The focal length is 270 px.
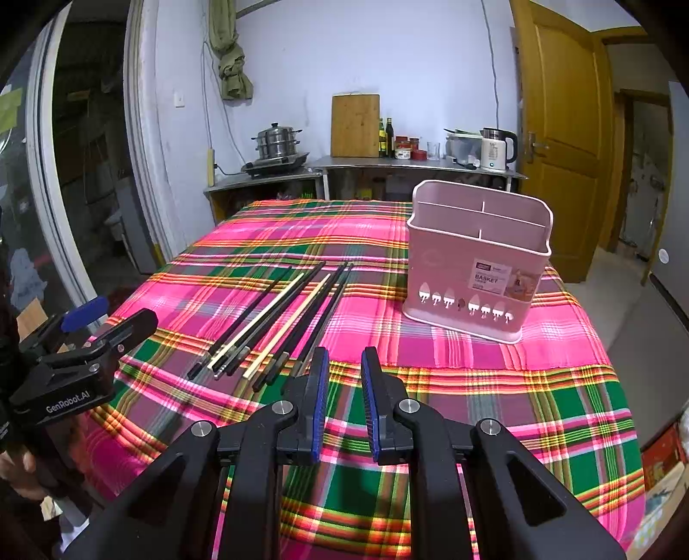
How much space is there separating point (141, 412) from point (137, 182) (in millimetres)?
1467

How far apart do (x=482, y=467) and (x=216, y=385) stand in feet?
0.803

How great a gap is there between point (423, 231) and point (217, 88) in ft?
5.907

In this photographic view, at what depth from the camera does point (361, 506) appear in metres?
0.134

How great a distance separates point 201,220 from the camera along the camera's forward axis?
4.572 feet

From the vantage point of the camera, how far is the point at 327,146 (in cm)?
158.2

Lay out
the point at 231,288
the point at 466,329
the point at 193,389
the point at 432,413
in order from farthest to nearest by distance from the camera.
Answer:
the point at 231,288
the point at 466,329
the point at 193,389
the point at 432,413

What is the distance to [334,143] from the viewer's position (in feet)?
5.036

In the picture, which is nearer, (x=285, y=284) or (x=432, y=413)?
(x=432, y=413)

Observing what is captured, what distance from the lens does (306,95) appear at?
55.16 inches

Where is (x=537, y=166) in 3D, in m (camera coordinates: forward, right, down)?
(1.081, 1.105, -0.697)

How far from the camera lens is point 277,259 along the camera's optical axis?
43.6 centimetres

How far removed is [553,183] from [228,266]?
1.702 meters

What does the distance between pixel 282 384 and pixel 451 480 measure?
0.206 meters

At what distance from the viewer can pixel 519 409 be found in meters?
0.175

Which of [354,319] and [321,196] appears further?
[321,196]

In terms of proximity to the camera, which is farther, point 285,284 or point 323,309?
point 285,284

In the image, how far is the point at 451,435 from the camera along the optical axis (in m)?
0.066

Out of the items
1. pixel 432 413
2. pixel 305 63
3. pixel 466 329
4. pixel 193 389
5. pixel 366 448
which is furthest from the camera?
pixel 305 63

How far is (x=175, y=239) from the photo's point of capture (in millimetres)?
1252

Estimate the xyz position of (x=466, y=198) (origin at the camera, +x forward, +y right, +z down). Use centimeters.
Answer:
(27.6, 14.7, -10.7)

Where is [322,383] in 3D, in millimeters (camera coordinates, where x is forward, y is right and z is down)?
(92, -7, 34)

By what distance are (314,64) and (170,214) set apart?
130.4 centimetres
